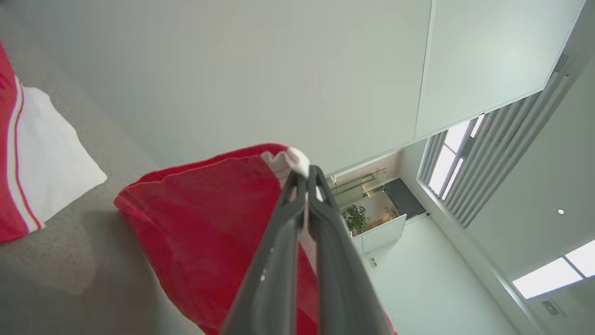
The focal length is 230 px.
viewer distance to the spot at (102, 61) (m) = 0.509
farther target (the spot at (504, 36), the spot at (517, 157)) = spot at (517, 157)
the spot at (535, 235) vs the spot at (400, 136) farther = spot at (535, 235)
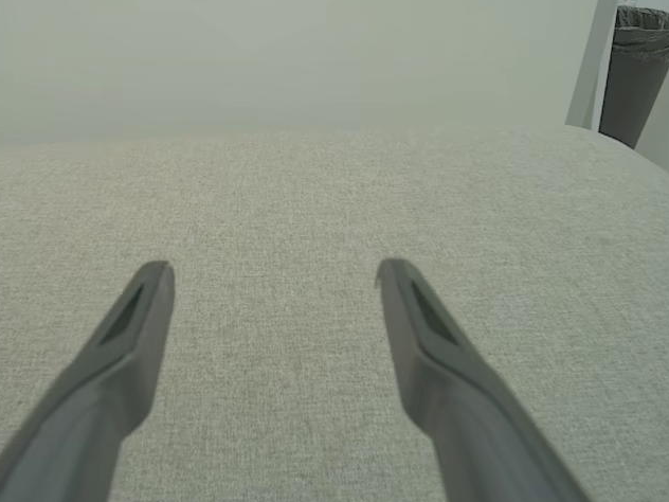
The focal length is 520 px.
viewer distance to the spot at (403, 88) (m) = 0.719
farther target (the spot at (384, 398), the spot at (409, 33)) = spot at (409, 33)
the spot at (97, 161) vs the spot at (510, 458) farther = spot at (97, 161)
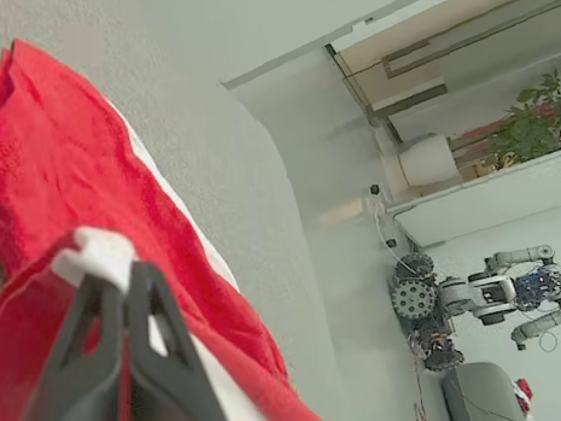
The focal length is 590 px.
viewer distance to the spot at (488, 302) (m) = 3.035
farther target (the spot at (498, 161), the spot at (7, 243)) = spot at (498, 161)
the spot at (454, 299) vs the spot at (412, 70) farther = spot at (412, 70)
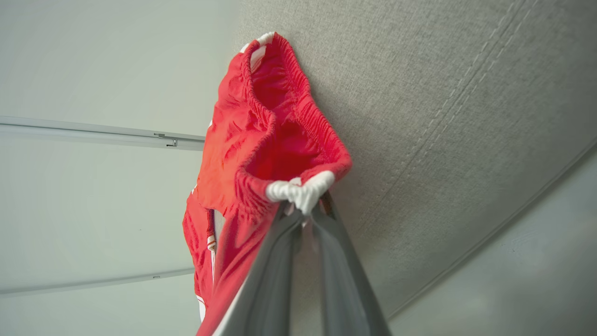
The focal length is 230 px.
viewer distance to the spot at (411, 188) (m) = 0.151
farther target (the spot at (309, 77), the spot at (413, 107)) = spot at (309, 77)
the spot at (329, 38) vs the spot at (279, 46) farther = spot at (279, 46)
